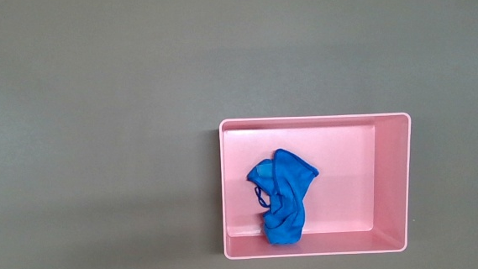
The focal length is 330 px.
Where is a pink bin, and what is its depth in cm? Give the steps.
Position in the image: (355, 201)
Endpoints: (221, 189), (408, 182)
Size in pixels = sqrt((408 - 221)^2 + (189 - 182)^2) = 187 px
Actual size ≈ 33.4 cm
Depth = focal length * actual size / size in pixels = 330 * 33.4 / 187 = 58.9 cm
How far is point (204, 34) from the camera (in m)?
0.614
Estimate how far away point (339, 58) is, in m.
0.618
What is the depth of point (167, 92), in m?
0.628
